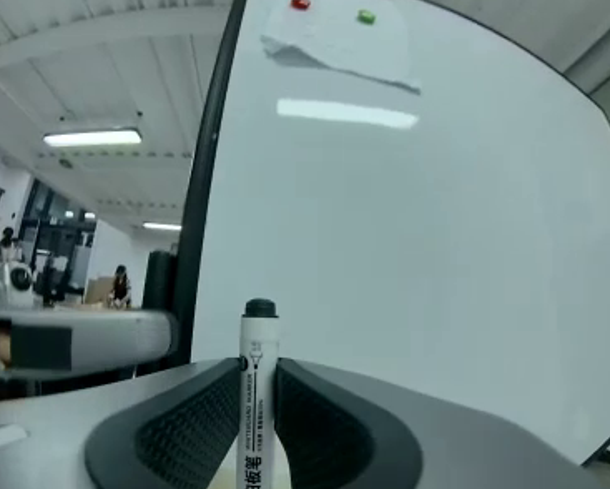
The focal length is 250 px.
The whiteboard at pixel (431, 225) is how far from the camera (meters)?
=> 0.224m
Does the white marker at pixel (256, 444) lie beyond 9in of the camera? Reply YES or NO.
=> NO
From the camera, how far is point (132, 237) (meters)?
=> 3.689m
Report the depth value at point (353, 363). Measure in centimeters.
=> 18.1cm
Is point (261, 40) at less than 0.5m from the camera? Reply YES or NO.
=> YES
